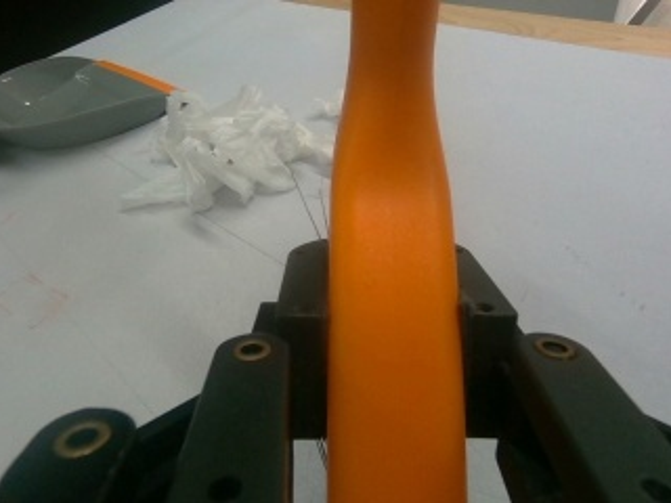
I need to know which is nearer the camera, the scraps at (x=227, y=147) or the dustpan at (x=63, y=99). Tell me briefly.
Looks like the scraps.
Judging from the image, how far is the dustpan at (x=63, y=99) from the scraps at (x=227, y=147)? No need to be exact. Tell me briefly.
Somewhere around 11 inches.
What distance separates pixel (x=147, y=382) from pixel (x=504, y=47)? No need to be exact. Tell me briefly.
Roughly 14 inches.
What distance is pixel (x=263, y=296) from the camera at? No need to be exact. Tell me briefly.
The camera is 9 inches from pixel (x=263, y=296).
Find the distance between pixel (x=504, y=47) and the camera. No need to be exact. Tell me briefly.
It's roughly 15 inches from the lens.
Pixel (x=143, y=332) — depth? No need to be exact. Tell me briefly.
Maybe 9 inches.
